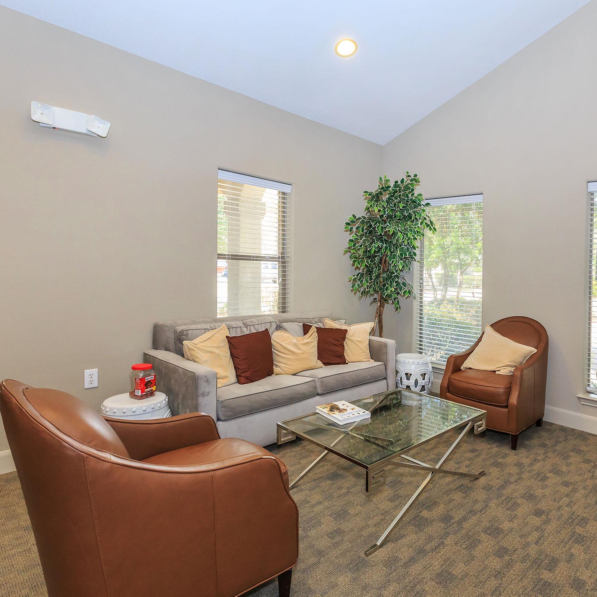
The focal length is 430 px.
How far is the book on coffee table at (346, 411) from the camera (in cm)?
254.7
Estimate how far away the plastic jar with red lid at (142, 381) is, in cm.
277.9
